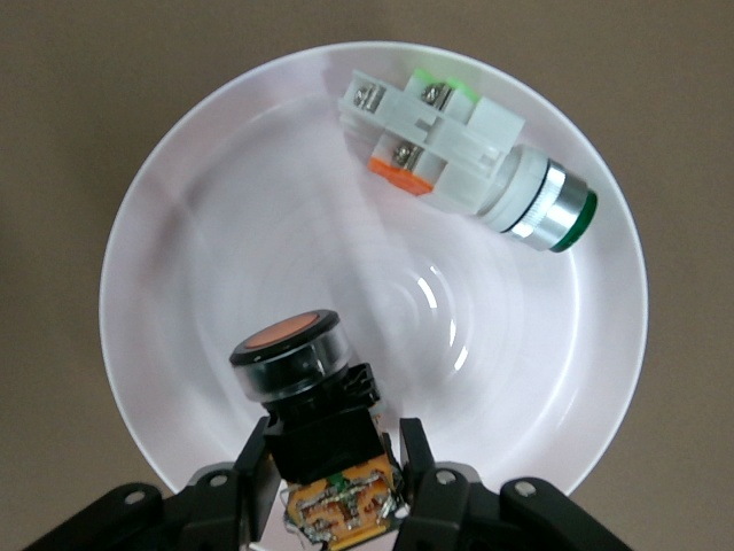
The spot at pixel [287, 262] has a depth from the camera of 16.1 cm.
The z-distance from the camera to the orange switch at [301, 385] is 12.4 cm.
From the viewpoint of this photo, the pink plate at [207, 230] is 15.6 cm away.
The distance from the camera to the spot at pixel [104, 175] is 15.6 cm.
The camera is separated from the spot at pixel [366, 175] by 15.5 cm.
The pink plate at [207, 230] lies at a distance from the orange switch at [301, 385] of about 6.8 cm.
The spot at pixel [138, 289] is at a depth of 15.4 cm.
